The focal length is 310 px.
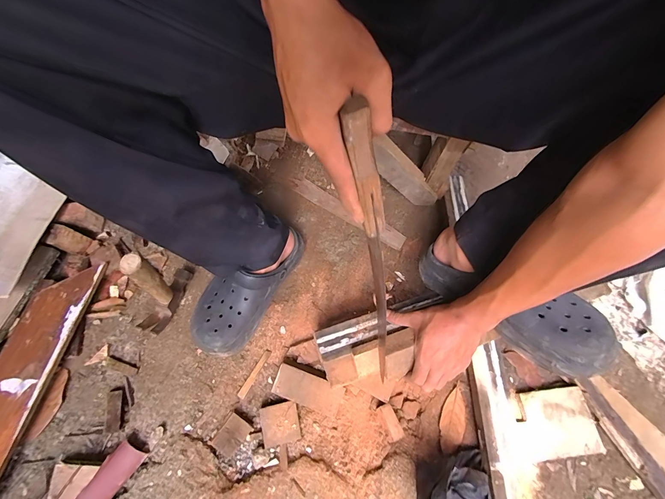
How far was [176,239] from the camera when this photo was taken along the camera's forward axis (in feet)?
1.374

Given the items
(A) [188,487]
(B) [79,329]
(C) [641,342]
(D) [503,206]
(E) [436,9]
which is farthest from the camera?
(C) [641,342]

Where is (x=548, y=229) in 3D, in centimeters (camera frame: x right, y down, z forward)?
(19.6, -1.8, 27.7)

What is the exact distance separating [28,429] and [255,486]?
365 millimetres

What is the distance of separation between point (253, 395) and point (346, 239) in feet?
1.163

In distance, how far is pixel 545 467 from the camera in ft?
1.677

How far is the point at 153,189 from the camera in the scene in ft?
1.077

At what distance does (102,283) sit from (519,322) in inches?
27.67

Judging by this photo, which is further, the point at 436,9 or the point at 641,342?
the point at 641,342

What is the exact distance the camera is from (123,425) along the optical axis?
0.511 m

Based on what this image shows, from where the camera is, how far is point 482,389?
0.522 meters

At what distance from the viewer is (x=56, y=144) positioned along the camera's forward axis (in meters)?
0.257

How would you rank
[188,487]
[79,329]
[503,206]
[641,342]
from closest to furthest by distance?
[503,206] < [188,487] < [79,329] < [641,342]

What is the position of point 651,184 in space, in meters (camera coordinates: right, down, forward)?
(0.212, -0.043, 0.203)

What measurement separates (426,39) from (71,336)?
0.691 m

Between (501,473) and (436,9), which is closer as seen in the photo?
(436,9)

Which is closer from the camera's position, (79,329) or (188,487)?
(188,487)

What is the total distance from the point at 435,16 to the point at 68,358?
73.4 centimetres

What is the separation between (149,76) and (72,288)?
0.468m

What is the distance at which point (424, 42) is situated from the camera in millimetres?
317

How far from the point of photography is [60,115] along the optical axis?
0.237 m

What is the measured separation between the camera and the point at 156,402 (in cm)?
51.1

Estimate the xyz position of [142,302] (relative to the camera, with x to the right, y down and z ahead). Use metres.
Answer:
(-0.362, 0.102, 0.582)
